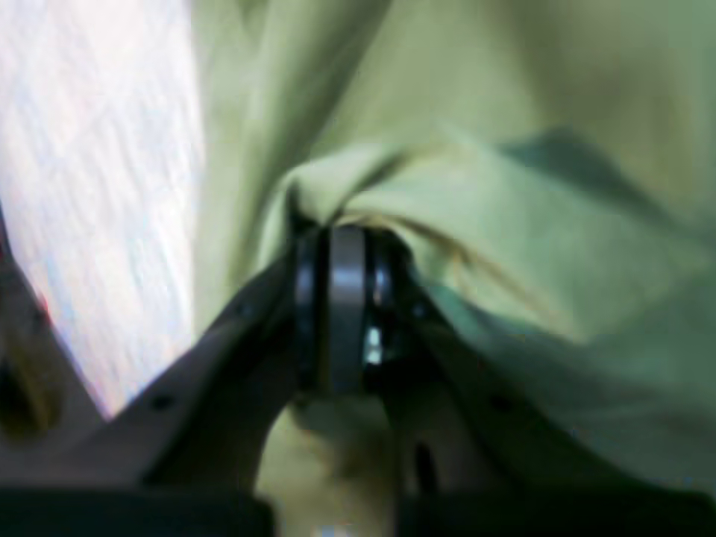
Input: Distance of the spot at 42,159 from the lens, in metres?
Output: approximately 0.521 m
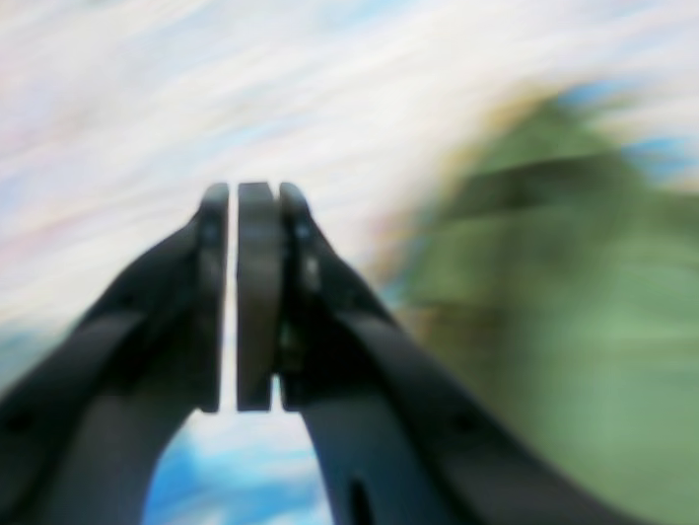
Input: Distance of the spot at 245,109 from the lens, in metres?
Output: approximately 0.225 m
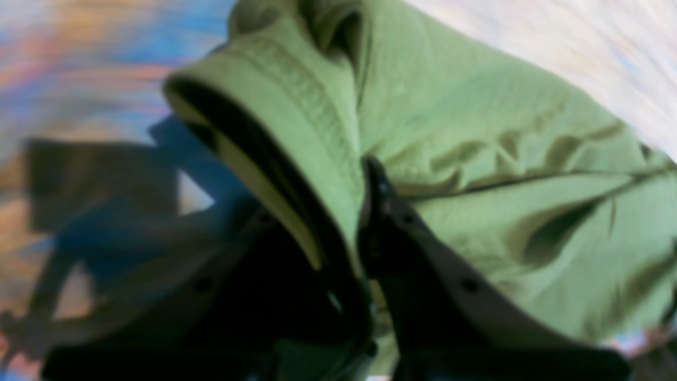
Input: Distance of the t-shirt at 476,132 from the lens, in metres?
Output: approximately 0.149 m
